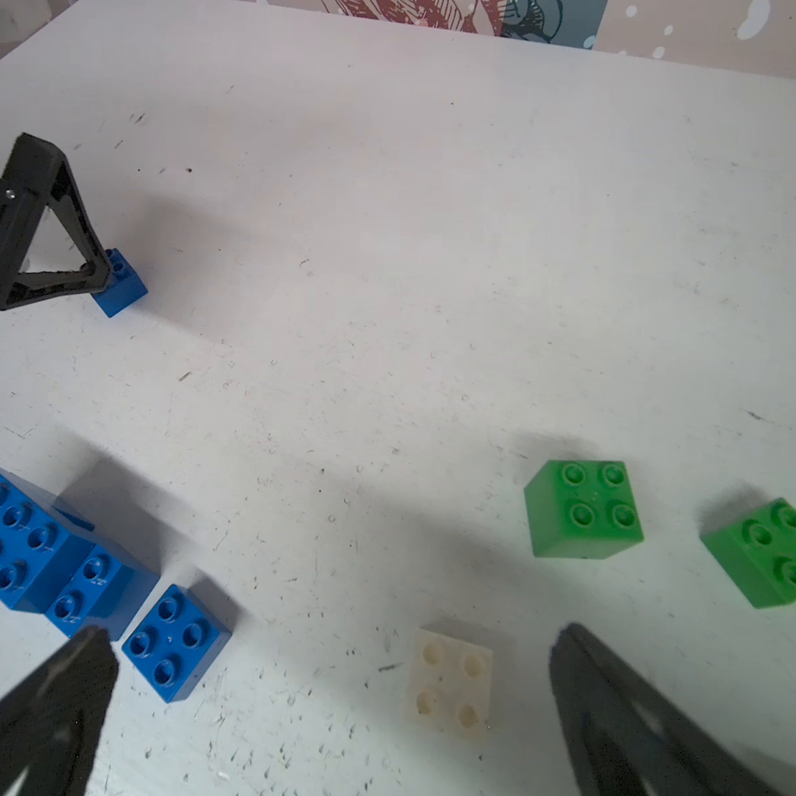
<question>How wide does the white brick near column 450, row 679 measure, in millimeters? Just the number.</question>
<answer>32</answer>
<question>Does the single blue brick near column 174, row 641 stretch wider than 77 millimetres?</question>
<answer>no</answer>
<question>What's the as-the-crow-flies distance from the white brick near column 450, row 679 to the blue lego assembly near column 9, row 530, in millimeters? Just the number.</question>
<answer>187</answer>
